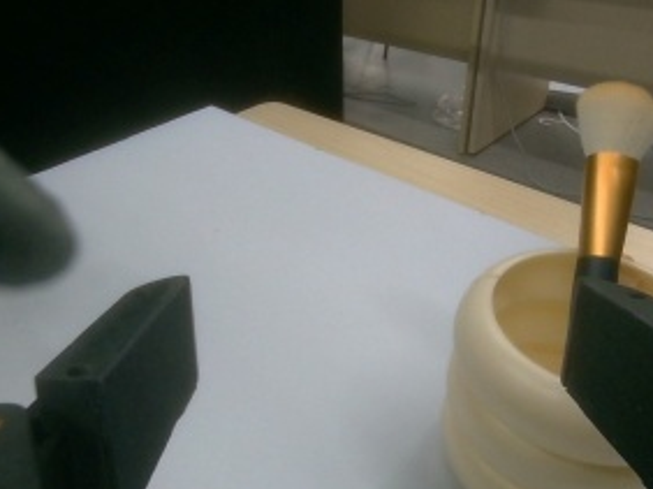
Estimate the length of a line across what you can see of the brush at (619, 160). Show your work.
True span ≈ 7.8 cm
Edge pixels: (619, 82), (619, 265)
Span in pixels = 265 − 82 = 183 px
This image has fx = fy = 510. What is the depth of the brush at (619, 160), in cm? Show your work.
Distance = focal length × true span / span in pixels = 510 × 7.8 / 183 = 21.7 cm
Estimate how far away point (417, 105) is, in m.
2.415
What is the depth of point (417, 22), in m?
1.820
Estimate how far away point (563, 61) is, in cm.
160.8
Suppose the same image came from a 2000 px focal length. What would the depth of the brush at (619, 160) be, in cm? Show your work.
Distance = focal length × true span / span in pixels = 2000 × 7.8 / 183 = 85.2 cm
